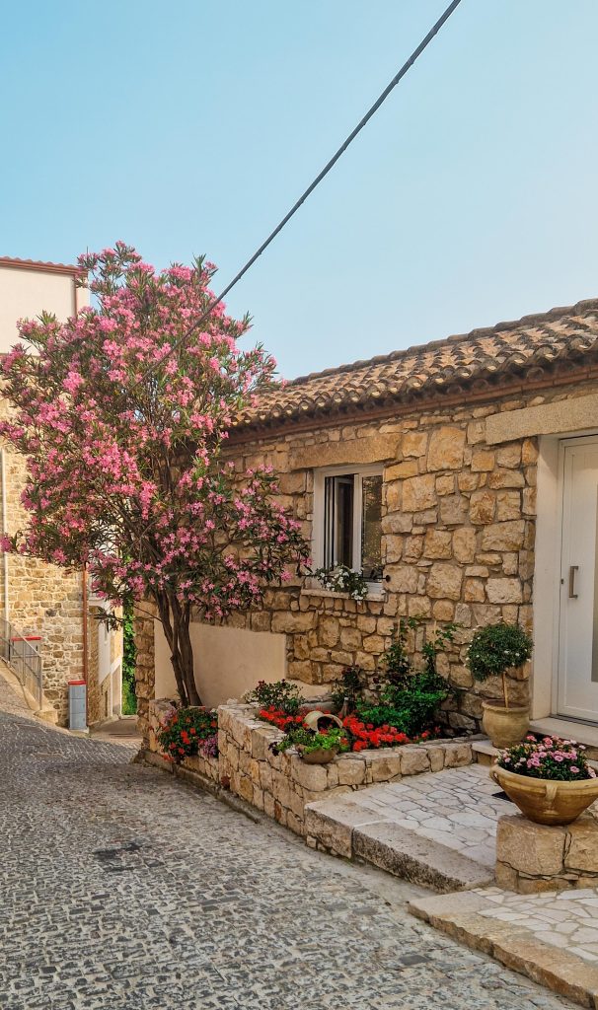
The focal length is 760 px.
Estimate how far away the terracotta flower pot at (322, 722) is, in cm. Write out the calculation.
Endpoints: (302, 724), (341, 720)
True span: about 31.8 cm
Span in the image = sqrt((341 - 302)^2 + (724 - 720)^2) = 39 px
Depth = focal length * true span / span in the image = 760 * 31.8 / 39 = 619.7 cm
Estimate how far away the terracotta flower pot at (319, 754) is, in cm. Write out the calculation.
Endpoints: (297, 751), (337, 753)
True span: about 29.3 cm
Span in the image = sqrt((337 - 297)^2 + (753 - 751)^2) = 40 px
Depth = focal length * true span / span in the image = 760 * 29.3 / 40 = 556.7 cm
